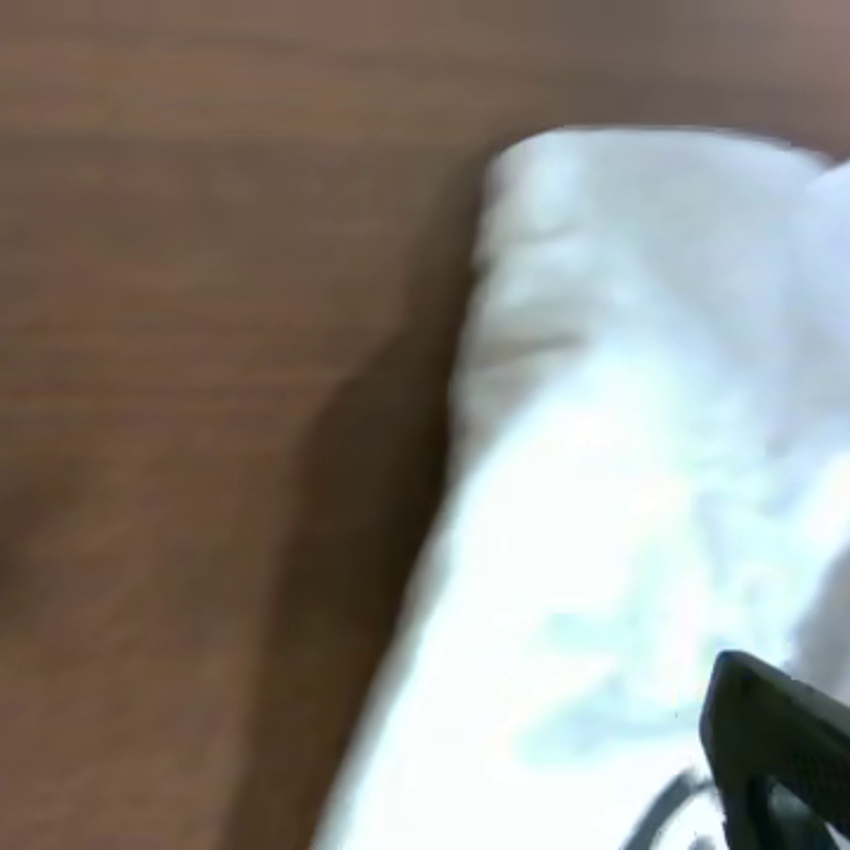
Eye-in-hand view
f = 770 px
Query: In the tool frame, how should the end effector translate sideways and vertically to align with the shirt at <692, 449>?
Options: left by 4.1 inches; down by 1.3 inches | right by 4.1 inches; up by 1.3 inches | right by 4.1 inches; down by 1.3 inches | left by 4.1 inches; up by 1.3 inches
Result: right by 4.1 inches; down by 1.3 inches
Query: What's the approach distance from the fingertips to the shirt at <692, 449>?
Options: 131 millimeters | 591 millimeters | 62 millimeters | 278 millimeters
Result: 131 millimeters
